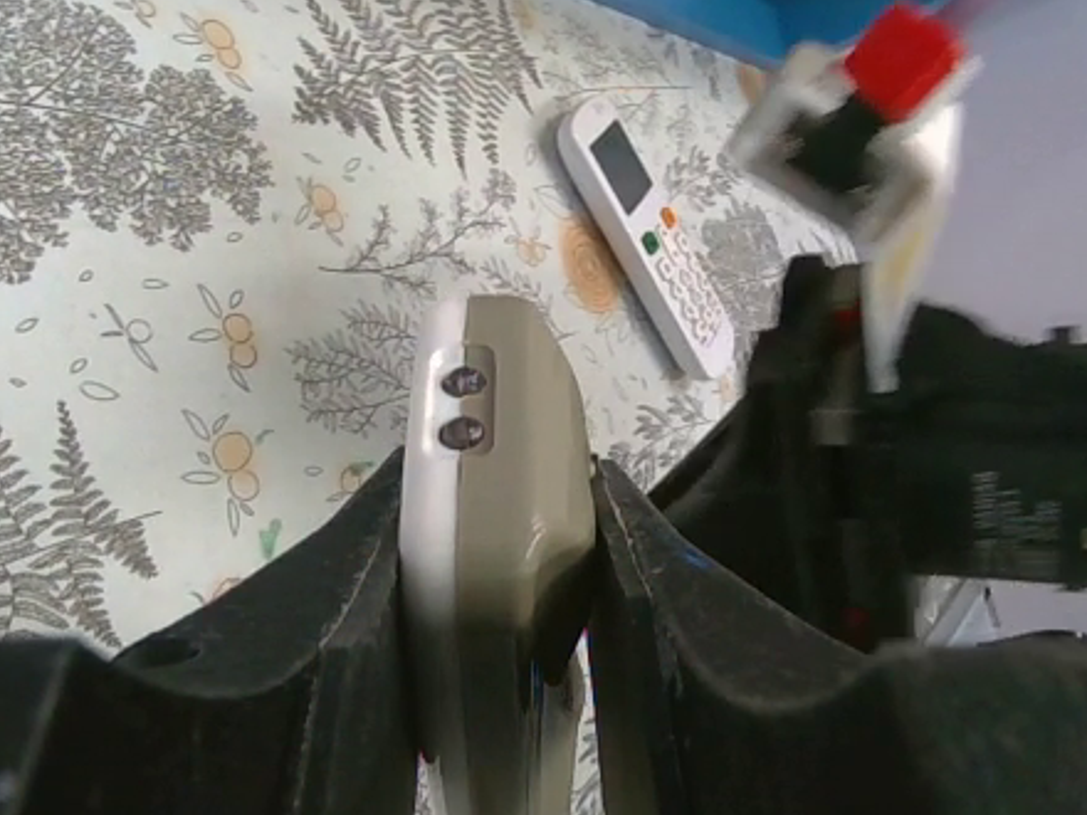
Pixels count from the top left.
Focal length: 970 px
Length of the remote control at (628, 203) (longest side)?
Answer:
5.6 in
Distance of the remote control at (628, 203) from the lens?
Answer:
17.2 in
